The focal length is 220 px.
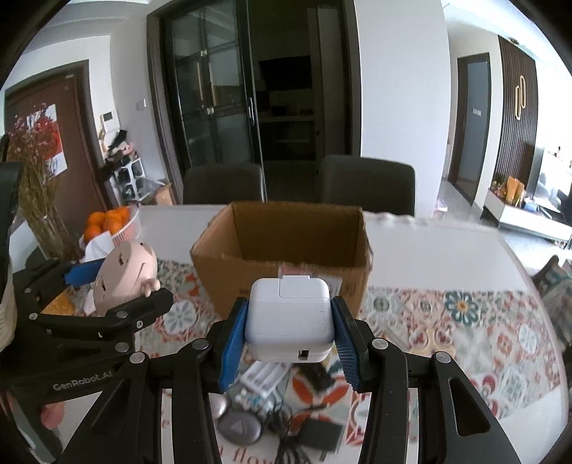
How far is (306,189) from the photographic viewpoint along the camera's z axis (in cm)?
245.9

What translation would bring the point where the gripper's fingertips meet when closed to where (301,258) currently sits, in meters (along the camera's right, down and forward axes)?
(0.022, -0.013, 0.292)

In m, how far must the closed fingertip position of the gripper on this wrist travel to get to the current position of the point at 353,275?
0.13

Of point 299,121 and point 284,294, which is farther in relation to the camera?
point 299,121

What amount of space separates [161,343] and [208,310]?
11.5cm

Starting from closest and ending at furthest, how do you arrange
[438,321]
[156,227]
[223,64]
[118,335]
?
1. [118,335]
2. [438,321]
3. [156,227]
4. [223,64]

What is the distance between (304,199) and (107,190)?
6.663 ft

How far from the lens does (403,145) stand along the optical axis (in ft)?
3.83

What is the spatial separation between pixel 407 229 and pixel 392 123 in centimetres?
95.2

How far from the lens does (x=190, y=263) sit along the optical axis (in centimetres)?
49.9

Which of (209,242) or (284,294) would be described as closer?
(284,294)

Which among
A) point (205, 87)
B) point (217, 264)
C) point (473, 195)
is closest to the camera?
point (217, 264)

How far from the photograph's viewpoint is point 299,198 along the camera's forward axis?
89.82 inches

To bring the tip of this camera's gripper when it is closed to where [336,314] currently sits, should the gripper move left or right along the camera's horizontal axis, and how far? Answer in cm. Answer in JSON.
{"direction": "right", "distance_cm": 2.1}

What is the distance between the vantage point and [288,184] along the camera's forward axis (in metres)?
2.63

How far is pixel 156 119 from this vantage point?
4.481 feet

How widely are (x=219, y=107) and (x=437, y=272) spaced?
1.69 m

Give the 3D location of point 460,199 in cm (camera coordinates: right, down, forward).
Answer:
(239.4, -65.0, 233.2)

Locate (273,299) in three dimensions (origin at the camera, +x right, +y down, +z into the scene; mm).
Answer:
(-8, 27, 108)

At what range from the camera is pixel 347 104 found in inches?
48.96

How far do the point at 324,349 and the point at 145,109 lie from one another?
212.9 centimetres

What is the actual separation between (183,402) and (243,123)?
1703mm

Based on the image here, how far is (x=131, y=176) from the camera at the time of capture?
1.53 m

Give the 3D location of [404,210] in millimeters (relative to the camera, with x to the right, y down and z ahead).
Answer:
(427, -131, 729)

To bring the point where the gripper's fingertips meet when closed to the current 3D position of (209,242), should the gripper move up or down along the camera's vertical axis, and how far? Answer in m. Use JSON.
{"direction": "up", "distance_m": 0.041}

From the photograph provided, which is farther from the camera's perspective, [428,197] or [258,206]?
[428,197]

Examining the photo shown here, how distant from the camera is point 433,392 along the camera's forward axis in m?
0.05
